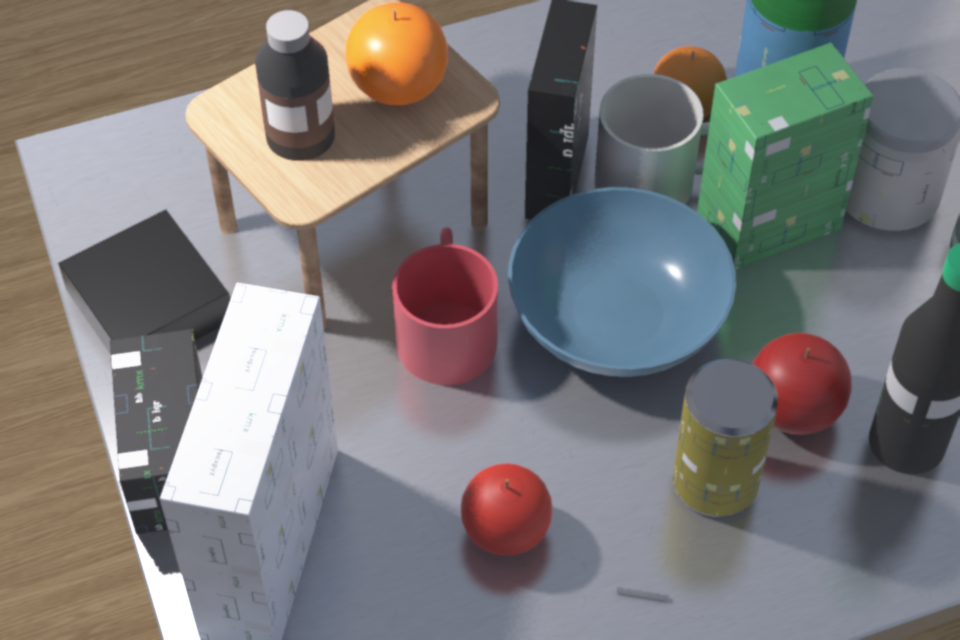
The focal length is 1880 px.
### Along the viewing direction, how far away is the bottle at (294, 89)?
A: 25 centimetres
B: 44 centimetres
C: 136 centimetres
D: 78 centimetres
C

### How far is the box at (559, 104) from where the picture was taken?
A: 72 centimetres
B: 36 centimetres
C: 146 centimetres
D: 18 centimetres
C

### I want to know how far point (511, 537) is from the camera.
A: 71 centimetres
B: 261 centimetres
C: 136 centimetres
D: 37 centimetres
C

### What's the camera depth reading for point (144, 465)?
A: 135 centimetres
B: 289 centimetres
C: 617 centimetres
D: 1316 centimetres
A

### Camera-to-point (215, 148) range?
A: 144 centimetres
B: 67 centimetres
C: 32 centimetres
A

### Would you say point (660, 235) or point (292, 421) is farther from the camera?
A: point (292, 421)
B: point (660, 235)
B

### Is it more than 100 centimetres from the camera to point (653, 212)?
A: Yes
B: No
A

